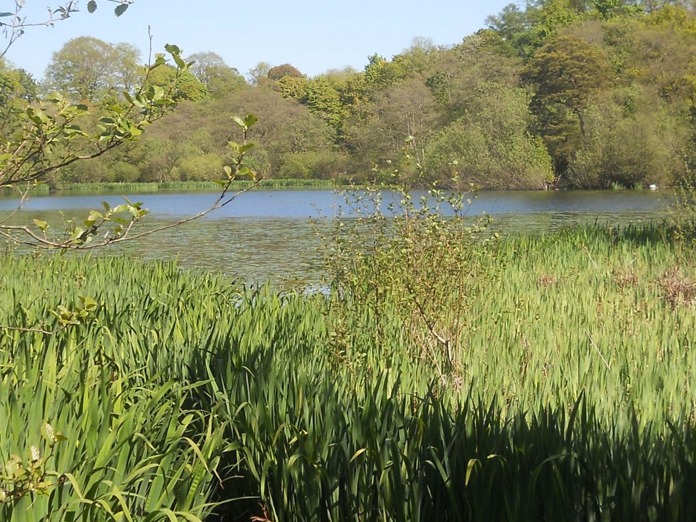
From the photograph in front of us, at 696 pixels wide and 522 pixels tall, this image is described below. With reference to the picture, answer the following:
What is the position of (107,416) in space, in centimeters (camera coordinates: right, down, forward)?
(-102, 66, 365)

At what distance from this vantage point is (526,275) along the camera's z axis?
9827 millimetres

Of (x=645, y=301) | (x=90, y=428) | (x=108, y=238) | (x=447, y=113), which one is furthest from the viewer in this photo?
(x=447, y=113)

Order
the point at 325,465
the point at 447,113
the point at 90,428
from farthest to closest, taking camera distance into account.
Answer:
the point at 447,113 → the point at 325,465 → the point at 90,428

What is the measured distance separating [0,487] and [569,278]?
7.98 m

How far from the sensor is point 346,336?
5.85 m

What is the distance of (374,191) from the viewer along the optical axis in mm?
7561

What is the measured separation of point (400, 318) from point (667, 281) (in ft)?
11.1

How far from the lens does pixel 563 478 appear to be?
3.84 meters

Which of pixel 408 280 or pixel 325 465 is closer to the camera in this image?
pixel 325 465

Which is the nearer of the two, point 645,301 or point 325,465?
point 325,465

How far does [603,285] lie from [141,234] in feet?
22.6

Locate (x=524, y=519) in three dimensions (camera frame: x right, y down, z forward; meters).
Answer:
(0.81, 1.19, 3.88)

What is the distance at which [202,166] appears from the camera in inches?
2054

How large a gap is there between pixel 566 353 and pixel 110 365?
9.46 feet

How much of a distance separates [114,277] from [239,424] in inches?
220

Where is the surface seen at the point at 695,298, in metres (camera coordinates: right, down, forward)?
(3.15, 0.34, 7.65)

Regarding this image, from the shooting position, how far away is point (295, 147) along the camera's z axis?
57237 millimetres

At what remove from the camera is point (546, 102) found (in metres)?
50.5

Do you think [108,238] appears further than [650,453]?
No

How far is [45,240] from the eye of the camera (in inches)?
109

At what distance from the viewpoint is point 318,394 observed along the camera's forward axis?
176 inches

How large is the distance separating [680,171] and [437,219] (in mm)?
19241
